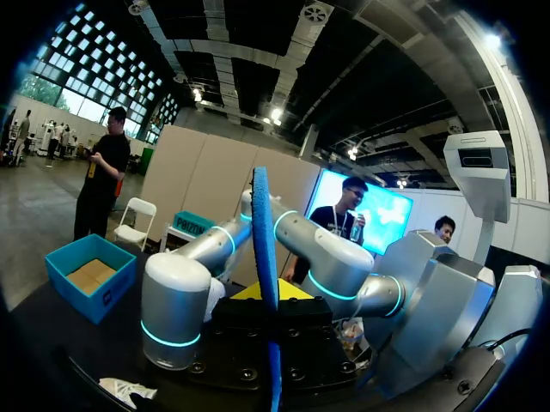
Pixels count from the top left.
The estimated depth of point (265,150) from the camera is 7.1 ft.
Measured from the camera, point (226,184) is 7.2 ft away.
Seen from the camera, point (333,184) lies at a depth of 6.2 ft.
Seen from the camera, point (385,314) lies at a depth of 1.2 ft.
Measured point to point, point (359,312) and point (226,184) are 6.9 ft apart.
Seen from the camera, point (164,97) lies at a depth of 18.8 ft.
